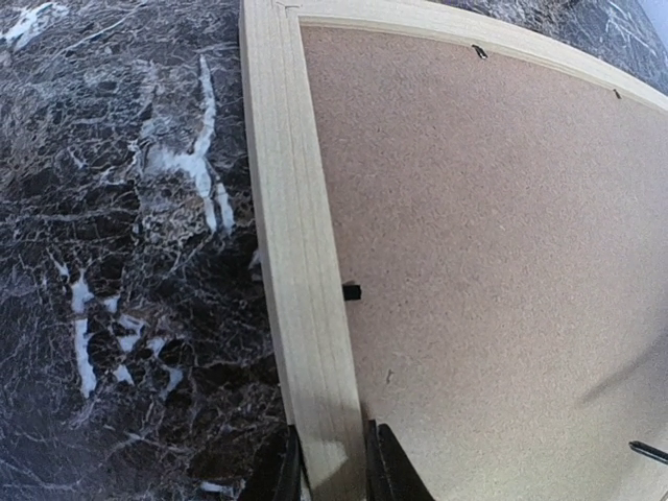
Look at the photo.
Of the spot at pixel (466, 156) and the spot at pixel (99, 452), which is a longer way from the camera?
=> the spot at pixel (466, 156)
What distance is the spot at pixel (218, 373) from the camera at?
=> 0.107 m
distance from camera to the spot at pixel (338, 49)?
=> 0.125 m
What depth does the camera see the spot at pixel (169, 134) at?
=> 0.112 m
